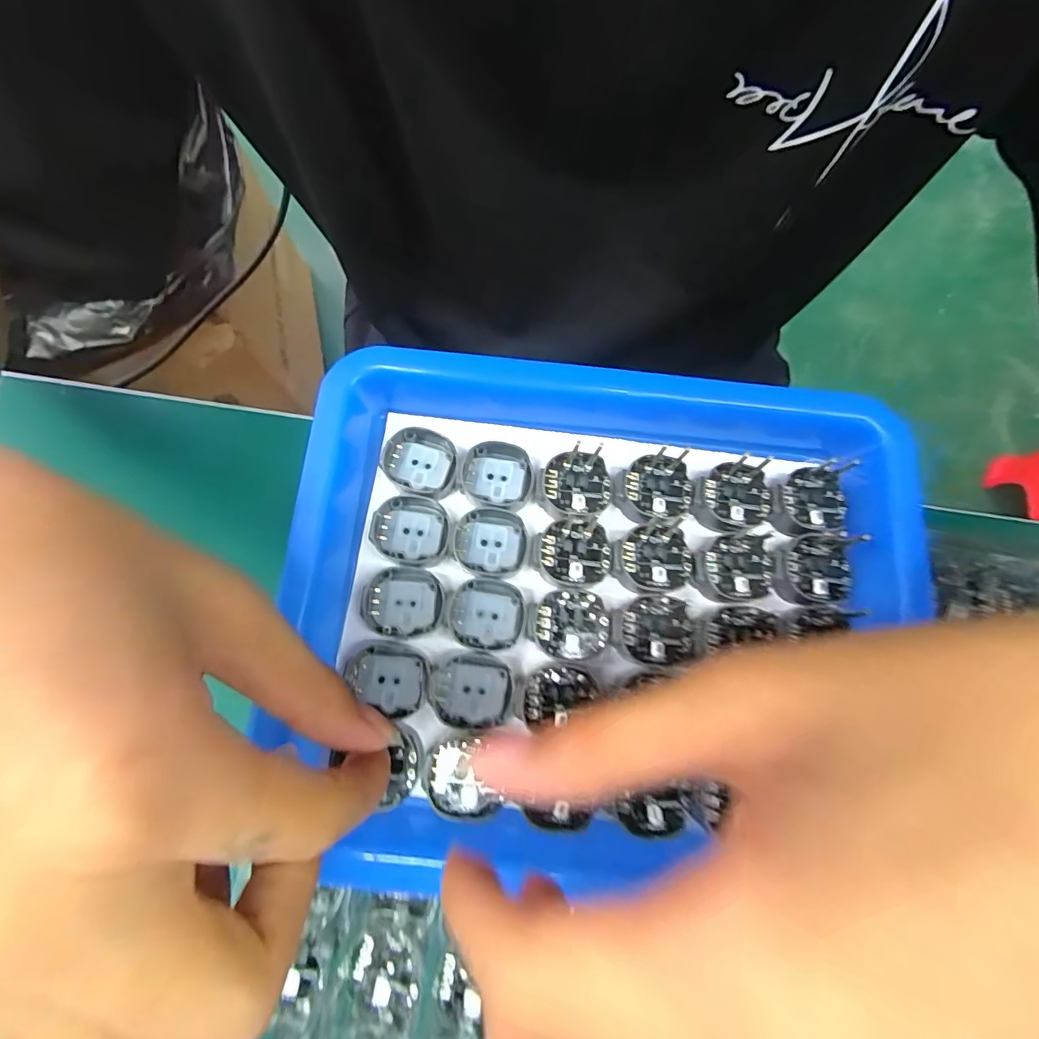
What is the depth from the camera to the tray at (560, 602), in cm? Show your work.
Edges: (275, 602), (936, 602)
Real size across the line of sight ≈ 22.7 cm
Apparent size = 936 - 275 = 661 px
Focal length ≈ 490 px
Distance from the camera = focal length × real size / apparent size = 490 × 22.7 / 661 = 16.8 cm
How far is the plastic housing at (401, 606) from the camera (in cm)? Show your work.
Edges: (360, 602), (442, 602)
Real size across the line of sight ≈ 2.9 cm
Apparent size = 442 - 360 = 82 px
Distance from the camera = focal length × real size / apparent size = 490 × 2.9 / 82 = 17.3 cm
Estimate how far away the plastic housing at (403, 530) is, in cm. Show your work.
Edges: (369, 531), (448, 531)
Real size across the line of sight ≈ 2.9 cm
Apparent size = 448 - 369 = 79 px
Distance from the camera = focal length × real size / apparent size = 490 × 2.9 / 79 = 18.0 cm
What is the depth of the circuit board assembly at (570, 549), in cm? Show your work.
Edges: (538, 553), (611, 553)
Real size across the line of sight ≈ 2.6 cm
Apparent size = 611 - 538 = 73 px
Distance from the camera = focal length × real size / apparent size = 490 × 2.6 / 73 = 17.5 cm
